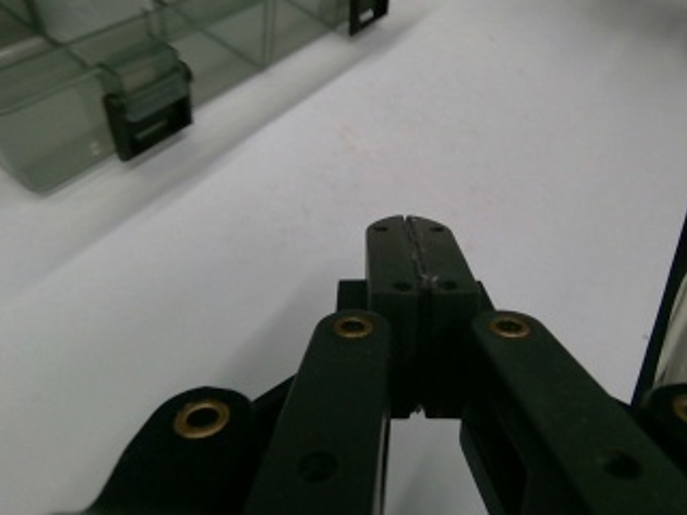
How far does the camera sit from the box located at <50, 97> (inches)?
4.7
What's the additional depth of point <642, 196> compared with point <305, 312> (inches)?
2.3
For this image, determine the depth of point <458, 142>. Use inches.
7.5
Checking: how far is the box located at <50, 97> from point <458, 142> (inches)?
5.5
